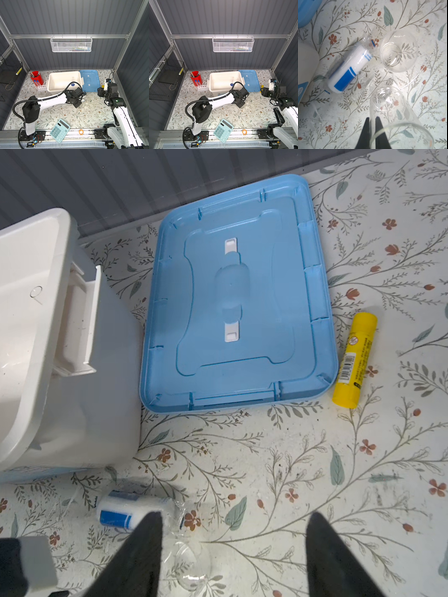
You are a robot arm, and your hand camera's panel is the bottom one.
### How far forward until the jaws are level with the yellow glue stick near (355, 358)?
197 millimetres

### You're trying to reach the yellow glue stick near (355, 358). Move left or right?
Right

